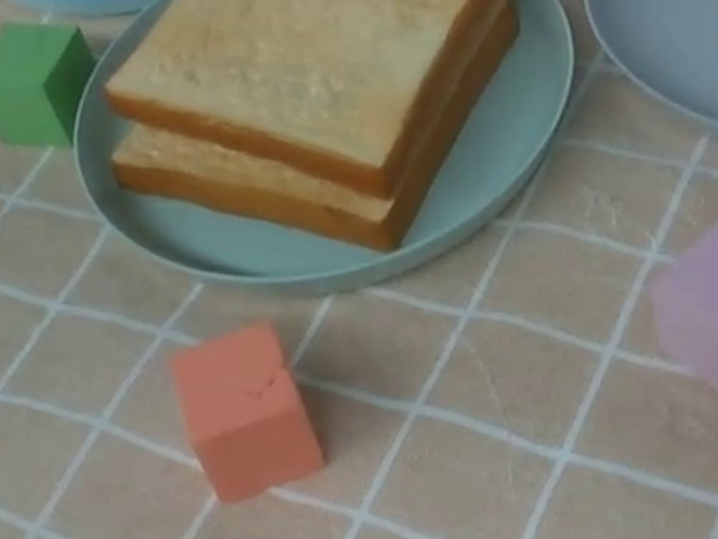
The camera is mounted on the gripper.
> depth from camera for the spot at (147, 290)
Options: 262 mm | 511 mm | 134 mm | 998 mm
511 mm
> Please report the distance between the lens and the spot at (248, 507).
Options: 446 mm | 266 mm
446 mm
> Would you say the spot at (86, 46) is behind the spot at (618, 235), depth-wise, from the camera's view?
Options: No | Yes
Yes
> I want to know how far the orange-red cube seen at (248, 410) is from the camera.
Options: 426 mm | 837 mm | 217 mm | 1643 mm
426 mm
> Which object, the spot at (647, 387) or the spot at (4, 271), has more distance to the camera?
Options: the spot at (4, 271) | the spot at (647, 387)
the spot at (4, 271)
> How far is the spot at (429, 241) from where the picture was taken?
Options: 283 mm | 170 mm | 472 mm | 102 mm
472 mm
> what is distance between the orange-red cube seen at (248, 410) and the spot at (647, 387)
Options: 120 mm | 56 mm
120 mm
> Tell me the distance between the spot at (4, 271) and the spot at (86, 46).
Options: 415 mm | 202 mm | 98 mm
98 mm
